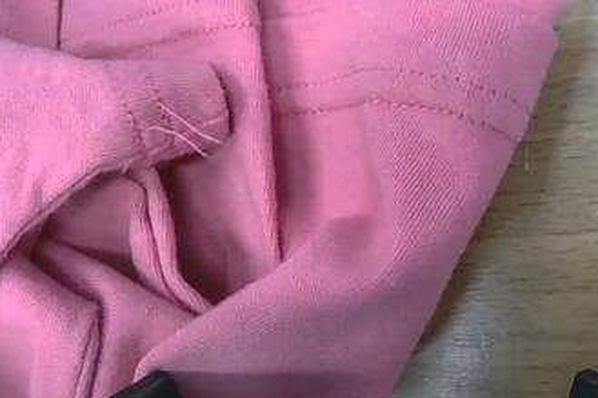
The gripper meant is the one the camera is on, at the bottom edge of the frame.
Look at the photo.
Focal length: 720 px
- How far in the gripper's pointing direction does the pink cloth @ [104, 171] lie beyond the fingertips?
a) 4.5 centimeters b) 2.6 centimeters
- b
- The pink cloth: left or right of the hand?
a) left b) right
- a
